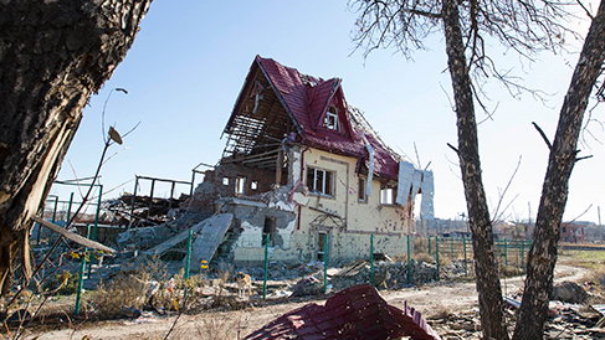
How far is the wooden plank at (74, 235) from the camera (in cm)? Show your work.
Endpoints: (32, 219), (112, 253)
Actual size ~ 36.8 cm
Size in pixels = sqrt((112 - 32)**2 + (253 - 219)**2) = 87 px
Focal length ~ 410 px
Depth = focal length * actual size / size in pixels = 410 * 36.8 / 87 = 173.4 cm
